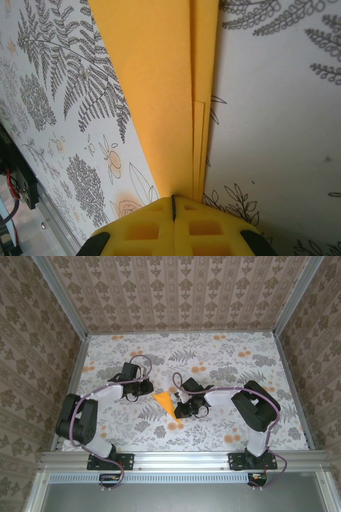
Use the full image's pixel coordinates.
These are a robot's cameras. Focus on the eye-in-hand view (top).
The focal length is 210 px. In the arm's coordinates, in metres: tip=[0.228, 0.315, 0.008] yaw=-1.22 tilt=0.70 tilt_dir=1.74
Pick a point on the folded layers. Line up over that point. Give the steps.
Folded layers: pixel (160, 80)
Going straight down, the gripper lands at: (176, 205)
Error right in the image ≈ -0.003 m
Error up in the image ≈ 0.056 m
Image right, in the arm's axes = (cos(yaw), sin(yaw)) = (cos(-1.22), sin(-1.22)) = (0.344, -0.939)
Image up, in the arm's axes = (-sin(yaw), cos(yaw)) = (0.939, 0.344)
Move = error right * image right + error up * image up = -0.003 * (0.344, -0.939) + 0.056 * (0.939, 0.344) = (0.052, 0.022) m
Goal = tip + move = (0.228, 0.315) + (0.052, 0.022) = (0.280, 0.337) m
Distance to move = sqrt(0.052^2 + 0.022^2) = 0.056 m
Lined up before moving (within 0.02 m)? 0.056 >= 0.02, so no
